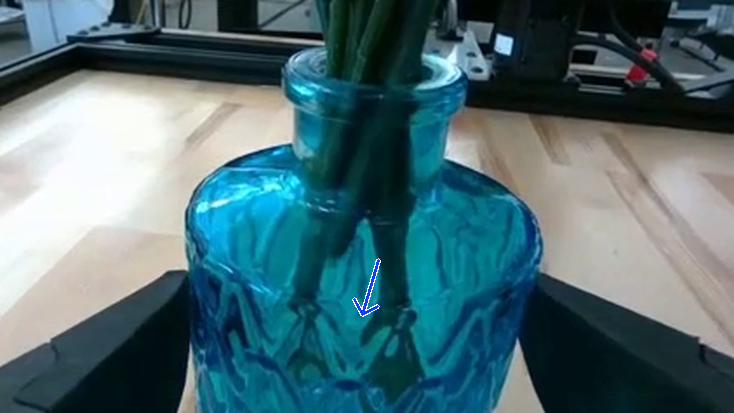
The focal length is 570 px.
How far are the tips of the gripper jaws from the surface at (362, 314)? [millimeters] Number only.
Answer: 25
